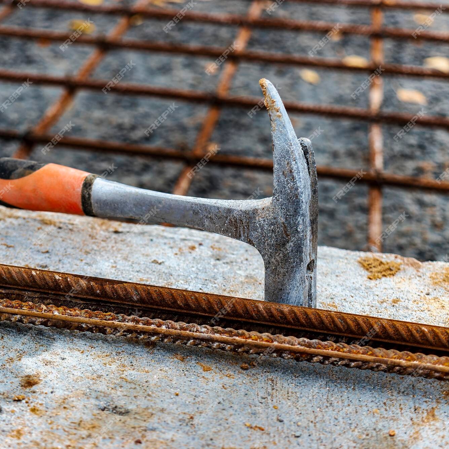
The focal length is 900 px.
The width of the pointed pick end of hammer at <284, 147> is 1.6 centimetres.
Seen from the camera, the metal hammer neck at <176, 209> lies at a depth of 60.5 centimetres.
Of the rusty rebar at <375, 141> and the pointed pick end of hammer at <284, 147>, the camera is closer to the pointed pick end of hammer.
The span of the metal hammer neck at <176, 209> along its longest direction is 12.0 centimetres.
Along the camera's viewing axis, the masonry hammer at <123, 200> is 62.3 centimetres out.
